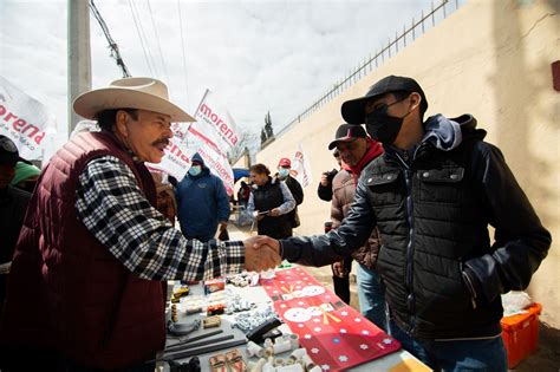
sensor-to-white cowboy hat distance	942 mm
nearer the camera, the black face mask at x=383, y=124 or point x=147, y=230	Point x=147, y=230
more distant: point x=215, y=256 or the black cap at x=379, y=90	The black cap at x=379, y=90
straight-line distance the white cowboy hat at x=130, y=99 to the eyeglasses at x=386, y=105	727 mm
